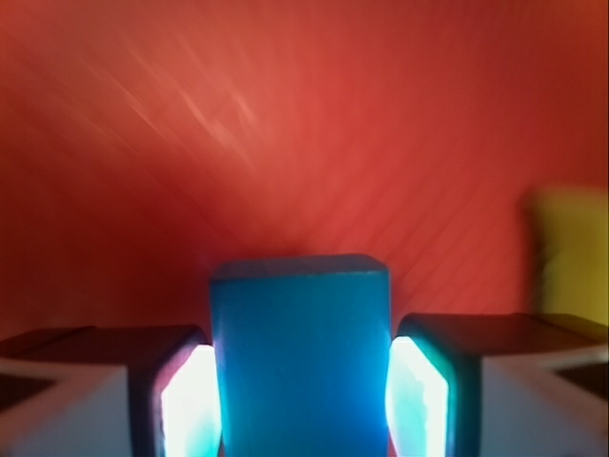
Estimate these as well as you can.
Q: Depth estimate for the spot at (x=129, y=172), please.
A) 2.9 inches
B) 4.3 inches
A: A) 2.9 inches
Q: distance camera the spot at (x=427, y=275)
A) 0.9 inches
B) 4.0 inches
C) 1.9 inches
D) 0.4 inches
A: B) 4.0 inches
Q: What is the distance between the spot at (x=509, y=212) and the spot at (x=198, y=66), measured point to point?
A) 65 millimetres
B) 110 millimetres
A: B) 110 millimetres
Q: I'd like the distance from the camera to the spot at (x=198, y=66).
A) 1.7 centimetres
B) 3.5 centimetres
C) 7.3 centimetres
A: C) 7.3 centimetres
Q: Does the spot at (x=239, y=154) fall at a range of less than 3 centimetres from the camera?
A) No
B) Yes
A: A) No
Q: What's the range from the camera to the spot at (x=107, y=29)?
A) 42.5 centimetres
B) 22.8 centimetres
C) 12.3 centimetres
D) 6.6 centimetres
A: D) 6.6 centimetres
